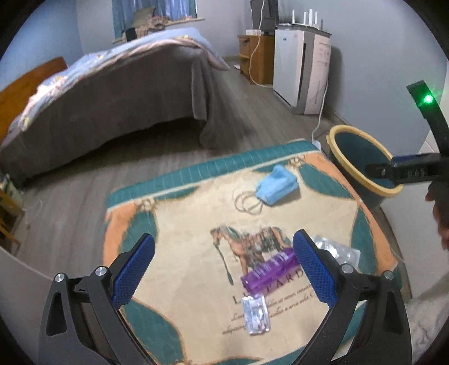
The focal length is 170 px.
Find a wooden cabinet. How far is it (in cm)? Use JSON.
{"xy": [257, 59], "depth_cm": 121.9}
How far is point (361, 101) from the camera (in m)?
0.645
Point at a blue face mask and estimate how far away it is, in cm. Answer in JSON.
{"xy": [276, 184], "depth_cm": 29.9}
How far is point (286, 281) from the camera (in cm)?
21.3
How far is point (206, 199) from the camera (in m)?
0.315
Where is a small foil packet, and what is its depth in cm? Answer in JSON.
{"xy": [256, 316], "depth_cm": 17.6}
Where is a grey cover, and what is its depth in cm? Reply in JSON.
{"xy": [118, 90], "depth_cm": 55.7}
